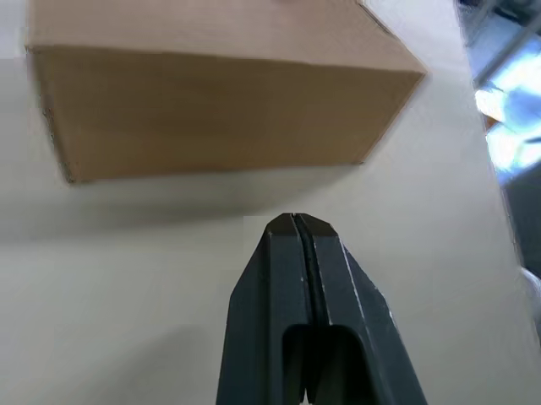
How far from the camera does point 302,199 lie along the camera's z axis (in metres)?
0.170

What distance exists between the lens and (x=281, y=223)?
8.2cm

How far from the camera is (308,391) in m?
0.066

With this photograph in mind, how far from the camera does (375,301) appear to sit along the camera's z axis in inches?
2.47

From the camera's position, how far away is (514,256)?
209 mm

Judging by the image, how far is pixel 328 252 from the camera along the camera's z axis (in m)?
0.070
